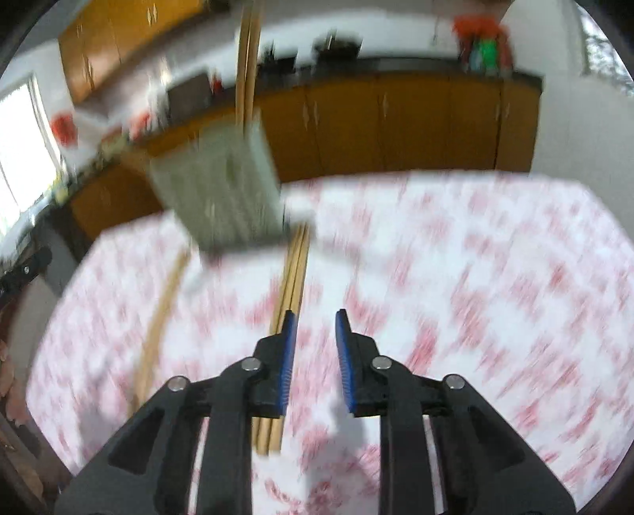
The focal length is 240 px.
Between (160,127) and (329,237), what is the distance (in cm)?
157.7

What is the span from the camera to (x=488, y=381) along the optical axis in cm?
13.4

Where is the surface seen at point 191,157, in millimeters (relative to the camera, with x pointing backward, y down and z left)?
(-200, -97, 119)

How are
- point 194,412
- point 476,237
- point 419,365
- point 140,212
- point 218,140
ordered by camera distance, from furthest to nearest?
1. point 140,212
2. point 476,237
3. point 218,140
4. point 419,365
5. point 194,412

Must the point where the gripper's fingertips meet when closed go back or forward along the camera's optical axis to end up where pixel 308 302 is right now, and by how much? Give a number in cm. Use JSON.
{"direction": "forward", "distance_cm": 9.7}

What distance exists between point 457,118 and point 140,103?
252.5 centimetres

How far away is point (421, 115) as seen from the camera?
3.555 ft

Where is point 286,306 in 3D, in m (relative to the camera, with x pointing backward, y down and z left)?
(-0.225, 0.045, 0.027)

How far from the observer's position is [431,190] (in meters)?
0.319

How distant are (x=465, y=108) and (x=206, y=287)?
1.514m

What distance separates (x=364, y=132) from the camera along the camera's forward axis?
1.208 m

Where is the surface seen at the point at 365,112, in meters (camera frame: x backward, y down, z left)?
(-1.119, -0.784, -0.268)

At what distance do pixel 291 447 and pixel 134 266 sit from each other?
37.0 cm

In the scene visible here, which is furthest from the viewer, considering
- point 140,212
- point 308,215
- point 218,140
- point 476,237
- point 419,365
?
point 140,212

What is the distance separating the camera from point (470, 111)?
0.994m

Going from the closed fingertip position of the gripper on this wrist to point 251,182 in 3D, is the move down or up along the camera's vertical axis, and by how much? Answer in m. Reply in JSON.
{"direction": "up", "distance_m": 0.112}

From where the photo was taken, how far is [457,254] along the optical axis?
0.231m

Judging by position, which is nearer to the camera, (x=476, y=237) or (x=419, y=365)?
(x=419, y=365)

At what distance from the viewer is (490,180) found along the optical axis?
31.6 cm

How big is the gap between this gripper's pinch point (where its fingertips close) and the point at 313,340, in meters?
0.075

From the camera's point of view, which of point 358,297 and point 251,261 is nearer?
point 358,297

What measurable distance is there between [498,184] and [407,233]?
223 mm

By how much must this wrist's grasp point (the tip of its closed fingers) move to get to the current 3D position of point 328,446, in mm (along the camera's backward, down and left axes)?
(-3, 95, -8)

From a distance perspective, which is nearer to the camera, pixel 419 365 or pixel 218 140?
pixel 419 365

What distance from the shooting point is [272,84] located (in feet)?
3.411

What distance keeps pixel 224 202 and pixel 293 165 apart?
124.4cm

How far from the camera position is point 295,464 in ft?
0.410
